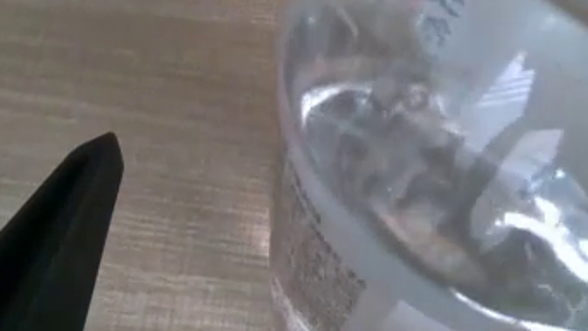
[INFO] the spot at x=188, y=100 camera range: 23.3 centimetres.
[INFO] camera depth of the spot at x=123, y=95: 23.2 centimetres.
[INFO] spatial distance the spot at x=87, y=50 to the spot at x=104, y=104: 3.0 centimetres.
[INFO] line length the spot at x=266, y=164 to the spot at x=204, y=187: 2.6 centimetres.
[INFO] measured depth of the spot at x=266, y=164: 22.0 centimetres.
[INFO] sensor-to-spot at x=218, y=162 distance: 21.9 centimetres.
